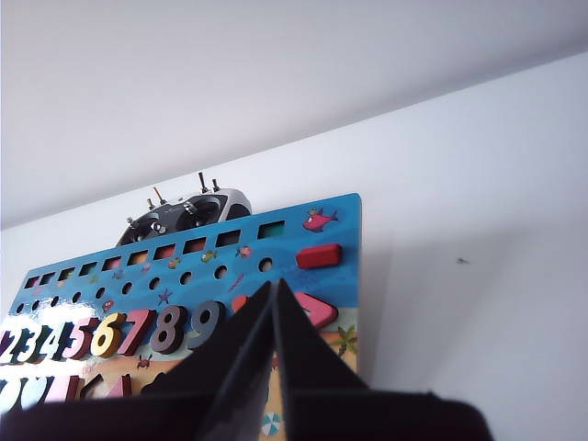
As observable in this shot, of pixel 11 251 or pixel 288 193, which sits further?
pixel 11 251

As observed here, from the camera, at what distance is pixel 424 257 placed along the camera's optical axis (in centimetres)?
35.0

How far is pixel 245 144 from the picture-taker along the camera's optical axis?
2.207 ft

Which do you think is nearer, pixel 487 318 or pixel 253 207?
pixel 487 318

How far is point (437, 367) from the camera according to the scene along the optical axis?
275mm

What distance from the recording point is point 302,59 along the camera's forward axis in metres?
0.564

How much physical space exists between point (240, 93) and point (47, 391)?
43.8cm

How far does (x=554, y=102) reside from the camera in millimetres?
435

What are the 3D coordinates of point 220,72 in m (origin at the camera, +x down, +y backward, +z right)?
(-0.209, -0.597, -0.113)

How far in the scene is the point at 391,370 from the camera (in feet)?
0.942

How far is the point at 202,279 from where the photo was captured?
370 mm

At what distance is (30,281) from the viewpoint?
514 millimetres

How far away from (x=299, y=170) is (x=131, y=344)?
303mm

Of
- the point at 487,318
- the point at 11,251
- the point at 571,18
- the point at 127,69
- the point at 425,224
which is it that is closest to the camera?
the point at 487,318

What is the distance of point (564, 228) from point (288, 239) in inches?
8.25

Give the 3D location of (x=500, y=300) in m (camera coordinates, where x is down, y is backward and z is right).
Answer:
(0.057, -0.292, 0.140)

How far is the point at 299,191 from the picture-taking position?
0.525m

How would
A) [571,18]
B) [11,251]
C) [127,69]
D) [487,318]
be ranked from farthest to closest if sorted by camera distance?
[11,251], [127,69], [571,18], [487,318]

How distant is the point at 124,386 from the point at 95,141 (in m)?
0.499

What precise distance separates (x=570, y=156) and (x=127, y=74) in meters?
0.575

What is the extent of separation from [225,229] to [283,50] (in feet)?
0.969

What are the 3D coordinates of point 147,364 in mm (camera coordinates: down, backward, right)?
(122, -352, -127)
